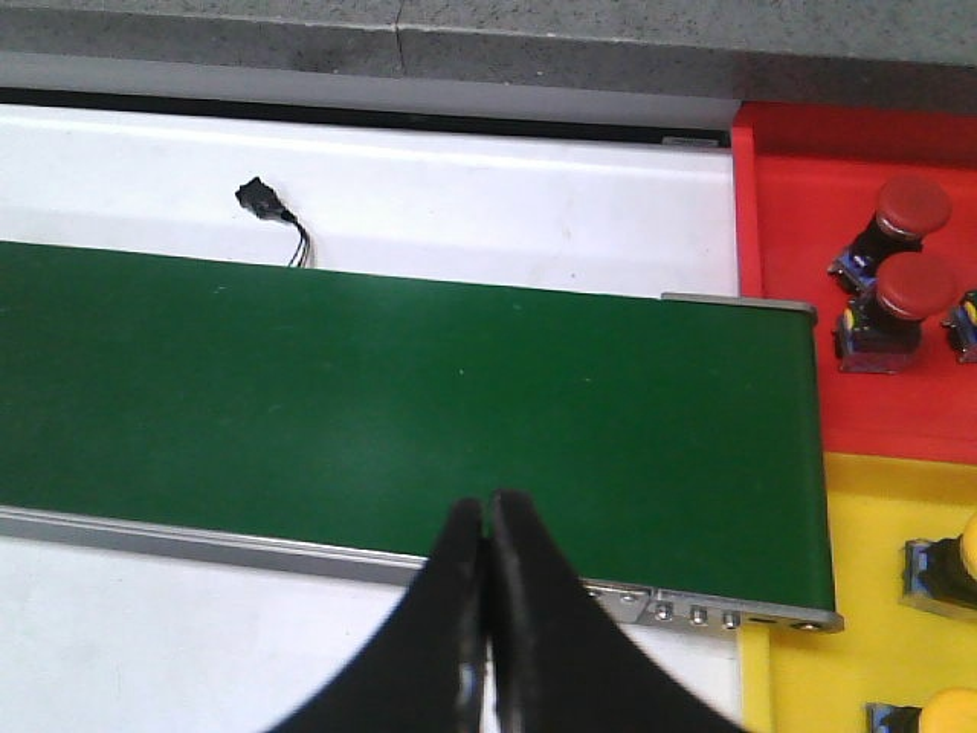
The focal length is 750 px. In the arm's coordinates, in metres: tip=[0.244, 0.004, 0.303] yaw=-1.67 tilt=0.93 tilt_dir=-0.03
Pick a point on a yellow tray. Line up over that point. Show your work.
Yellow tray: pixel (896, 655)
Spot straight below the gripper: (552, 723)
Error right in the picture ~ 0.163 m
Error up in the picture ~ 0.028 m
Picture right, in the arm's axes = (cos(yaw), sin(yaw)) = (cos(-1.67), sin(-1.67)) = (-0.099, -0.995)
Picture up, in the arm's axes = (-sin(yaw), cos(yaw)) = (0.995, -0.099)
Move = error right * picture right + error up * picture up = 0.163 * (-0.099, -0.995) + 0.028 * (0.995, -0.099) = (0.012, -0.165) m
New position = tip + move = (0.244, 0.004) + (0.012, -0.165) = (0.256, -0.161) m
Length of the move = sqrt(0.012**2 + (-0.165)**2) = 0.165 m
Lined up to begin with (within 0.02 m)? 0.165 >= 0.02, so no
